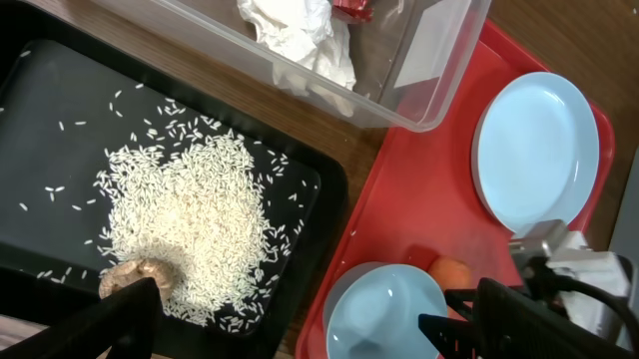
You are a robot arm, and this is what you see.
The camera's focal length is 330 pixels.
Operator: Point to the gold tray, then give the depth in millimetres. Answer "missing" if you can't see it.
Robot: missing
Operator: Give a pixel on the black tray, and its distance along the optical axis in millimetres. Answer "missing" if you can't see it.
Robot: (41,110), 235 mm
